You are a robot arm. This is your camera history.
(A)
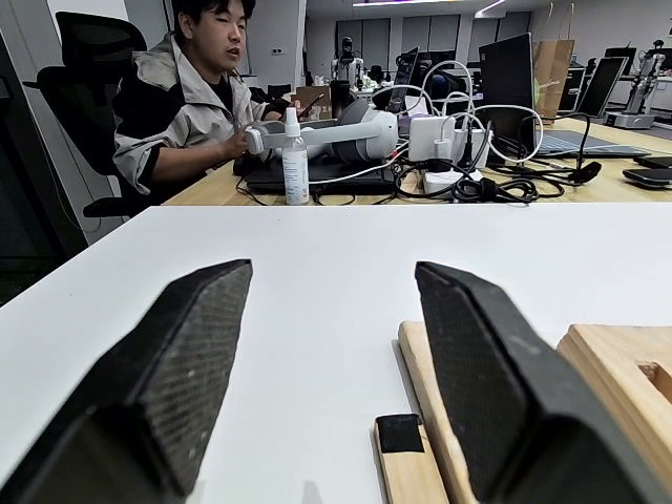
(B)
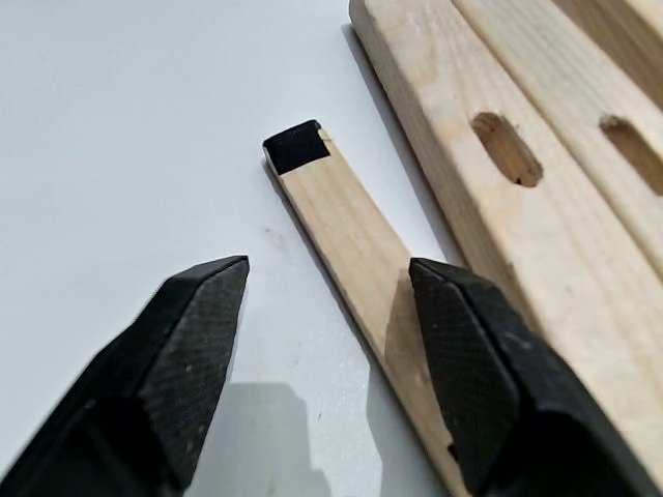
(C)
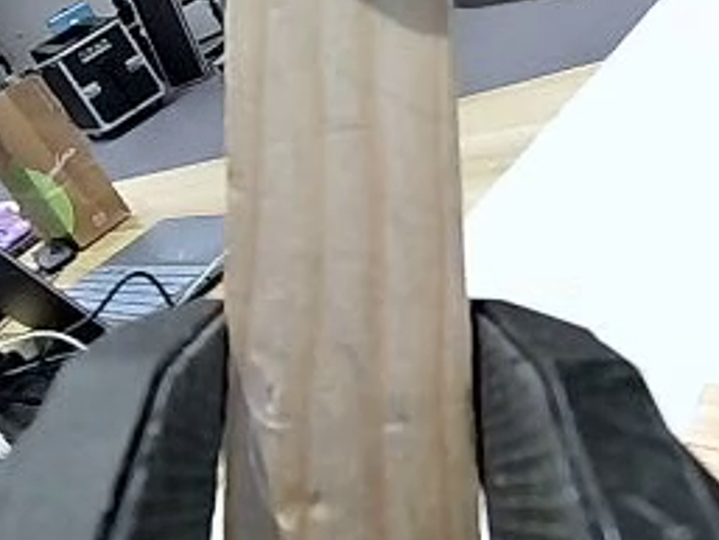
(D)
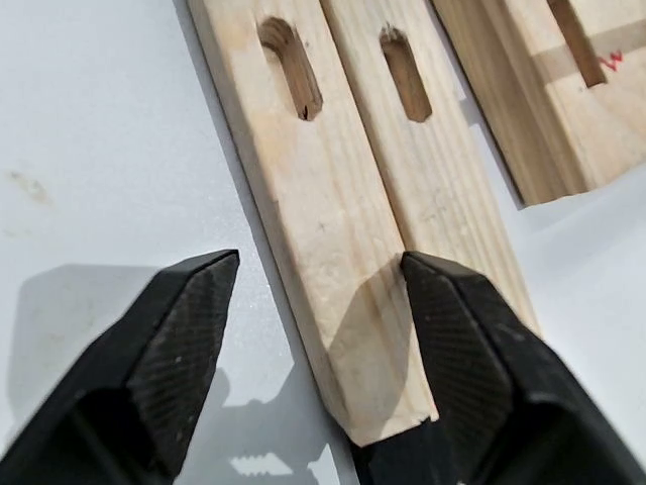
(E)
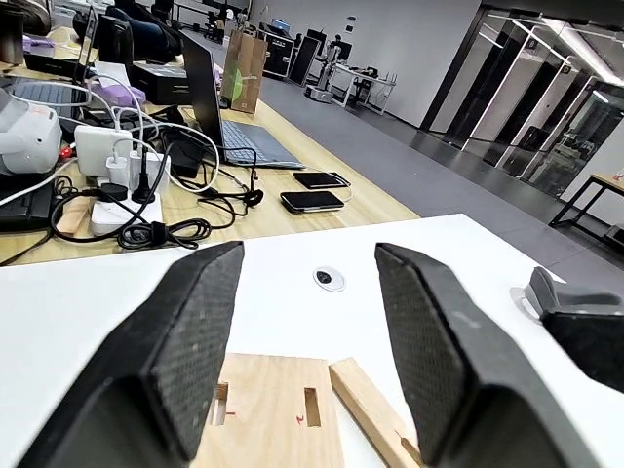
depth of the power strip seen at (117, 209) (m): 0.447
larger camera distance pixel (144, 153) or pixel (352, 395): pixel (144, 153)
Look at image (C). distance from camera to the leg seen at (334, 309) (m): 0.095
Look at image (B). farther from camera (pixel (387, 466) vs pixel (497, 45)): pixel (497, 45)
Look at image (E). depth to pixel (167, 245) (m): 0.450
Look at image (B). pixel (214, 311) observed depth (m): 0.076
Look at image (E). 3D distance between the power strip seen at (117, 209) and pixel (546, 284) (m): 0.772
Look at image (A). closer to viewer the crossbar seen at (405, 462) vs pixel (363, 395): crossbar seen at (405, 462)
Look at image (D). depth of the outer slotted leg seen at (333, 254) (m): 0.097
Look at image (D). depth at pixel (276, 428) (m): 0.109
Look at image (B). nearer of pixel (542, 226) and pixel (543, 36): pixel (542, 226)
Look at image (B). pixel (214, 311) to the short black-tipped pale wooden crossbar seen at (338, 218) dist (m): 0.054
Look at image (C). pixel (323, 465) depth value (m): 0.089
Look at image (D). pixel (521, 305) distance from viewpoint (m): 0.120
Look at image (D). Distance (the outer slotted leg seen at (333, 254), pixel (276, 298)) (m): 0.031
